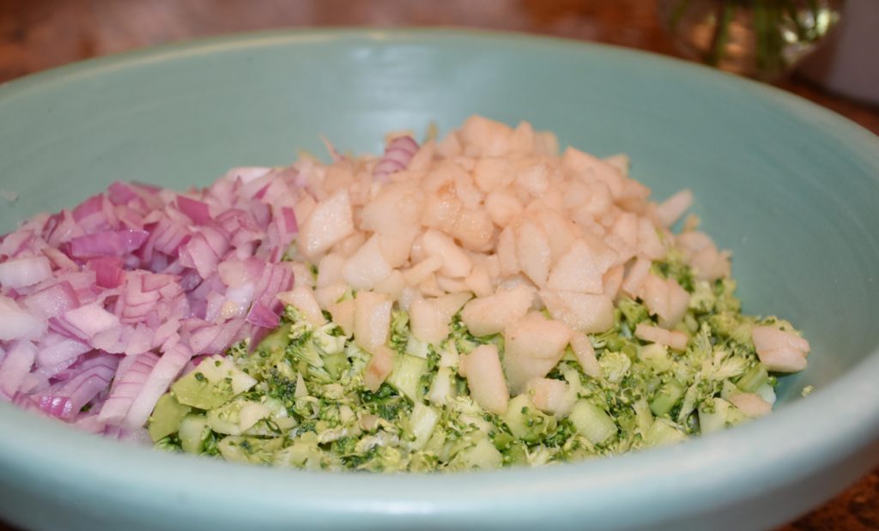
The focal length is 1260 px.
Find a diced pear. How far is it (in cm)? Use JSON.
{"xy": [533, 348], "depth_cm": 31.4}
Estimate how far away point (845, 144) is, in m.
0.341
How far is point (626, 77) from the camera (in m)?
0.411
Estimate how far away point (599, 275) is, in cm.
33.3
